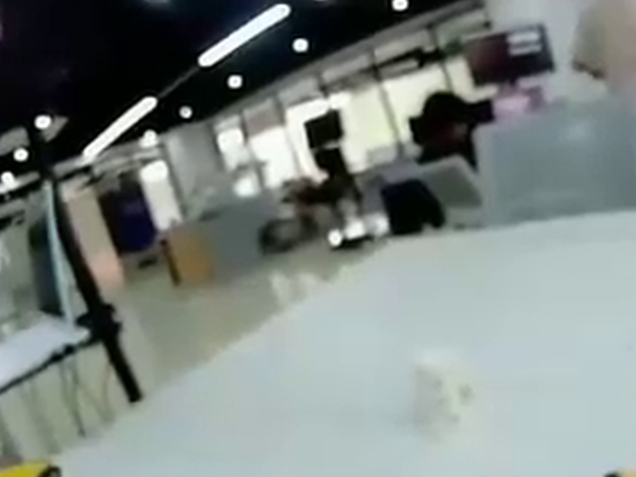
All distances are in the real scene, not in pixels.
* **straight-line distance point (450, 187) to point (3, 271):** 5.27m
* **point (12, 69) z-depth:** 0.62m
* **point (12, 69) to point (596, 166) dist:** 1.19m
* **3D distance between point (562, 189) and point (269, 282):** 3.98m
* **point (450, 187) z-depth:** 2.26m
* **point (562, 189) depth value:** 1.05m
